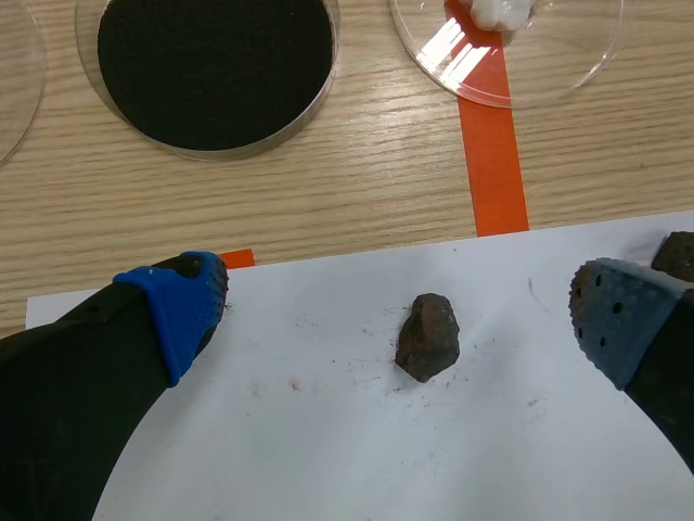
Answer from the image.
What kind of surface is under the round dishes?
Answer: A light wood-grain tabletop
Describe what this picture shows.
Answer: A gripper with blue-tipped black fingers is over a dark brown rock on a white sheet, with clear round dishes, one holding something black, on a wood-grain table behind it.
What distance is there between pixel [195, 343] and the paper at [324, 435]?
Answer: Approximately 7.2 centimetres
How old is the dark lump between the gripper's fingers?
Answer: The photo can't tell us that.
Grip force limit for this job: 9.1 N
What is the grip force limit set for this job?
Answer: The grip force limit is 9.1 N.
